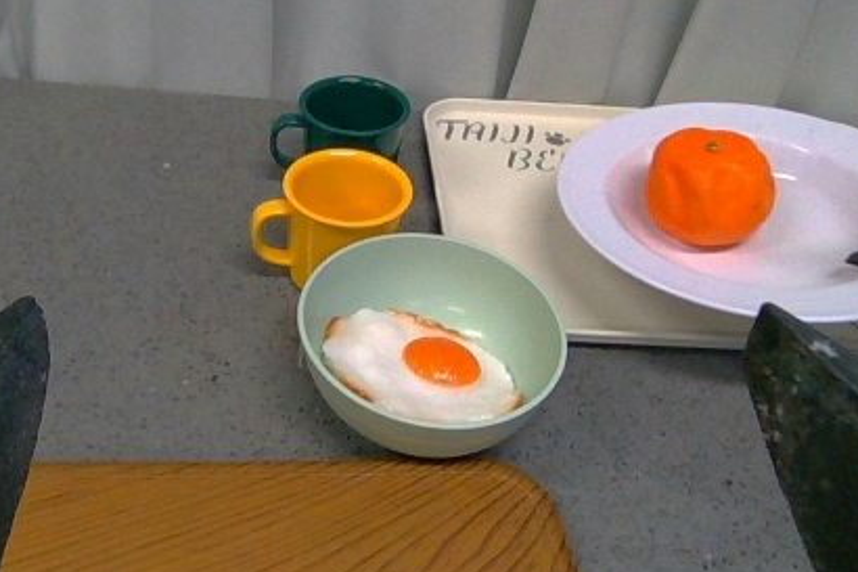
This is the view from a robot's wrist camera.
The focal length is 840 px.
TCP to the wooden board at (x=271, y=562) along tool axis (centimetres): 14.5
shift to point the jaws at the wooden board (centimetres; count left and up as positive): (2.8, -25.1)
